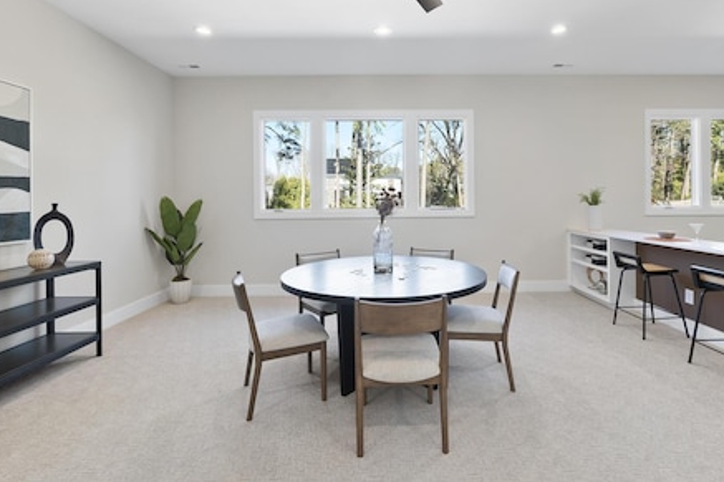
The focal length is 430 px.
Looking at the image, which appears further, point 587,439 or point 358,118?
point 358,118

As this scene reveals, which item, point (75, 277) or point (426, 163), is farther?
point (426, 163)

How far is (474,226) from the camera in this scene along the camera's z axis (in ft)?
18.0

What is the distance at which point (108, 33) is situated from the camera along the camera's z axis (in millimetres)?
4038

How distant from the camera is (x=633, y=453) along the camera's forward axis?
2.09 m

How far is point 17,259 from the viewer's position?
338cm

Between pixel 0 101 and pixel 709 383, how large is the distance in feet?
17.0

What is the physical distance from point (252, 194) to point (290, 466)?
13.0 ft

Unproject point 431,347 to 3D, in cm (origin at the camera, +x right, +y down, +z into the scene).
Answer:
(38, 56, 235)

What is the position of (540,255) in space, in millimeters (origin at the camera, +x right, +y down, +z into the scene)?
(2349, 176, 5470)

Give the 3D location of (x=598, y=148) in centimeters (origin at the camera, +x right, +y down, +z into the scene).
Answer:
(313, -123, 533)

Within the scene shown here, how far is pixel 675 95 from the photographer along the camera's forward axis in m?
5.20

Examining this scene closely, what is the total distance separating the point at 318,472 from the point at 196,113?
15.6ft

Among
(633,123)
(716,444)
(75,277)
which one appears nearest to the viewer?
(716,444)

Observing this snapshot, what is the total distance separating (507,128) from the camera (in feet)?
17.6

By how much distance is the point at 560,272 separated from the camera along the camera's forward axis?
545 cm

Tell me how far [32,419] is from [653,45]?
588cm

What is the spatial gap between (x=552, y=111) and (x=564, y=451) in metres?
4.47

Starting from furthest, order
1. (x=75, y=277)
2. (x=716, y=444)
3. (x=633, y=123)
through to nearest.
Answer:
(x=633, y=123)
(x=75, y=277)
(x=716, y=444)

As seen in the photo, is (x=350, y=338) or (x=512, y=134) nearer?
(x=350, y=338)

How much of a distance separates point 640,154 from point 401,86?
326 cm

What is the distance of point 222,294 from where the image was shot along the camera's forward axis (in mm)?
5628

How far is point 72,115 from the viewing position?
379cm
